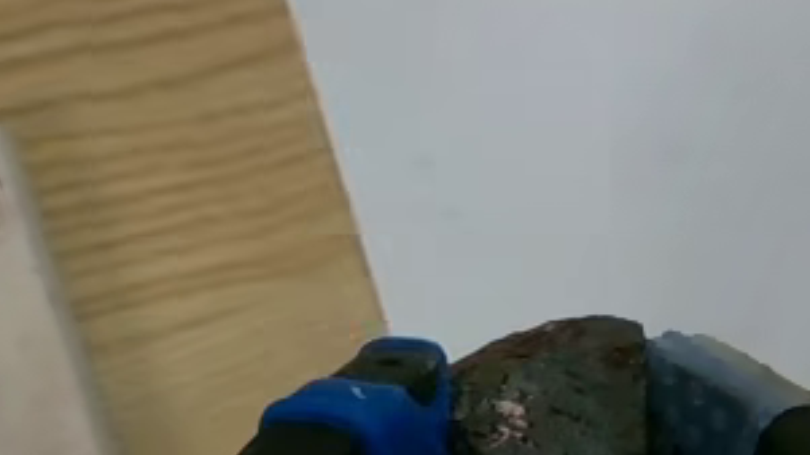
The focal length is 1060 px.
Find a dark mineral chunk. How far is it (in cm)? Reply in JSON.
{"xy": [547, 437], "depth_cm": 12.7}
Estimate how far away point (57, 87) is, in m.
0.186
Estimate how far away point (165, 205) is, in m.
0.186
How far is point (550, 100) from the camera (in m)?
0.188
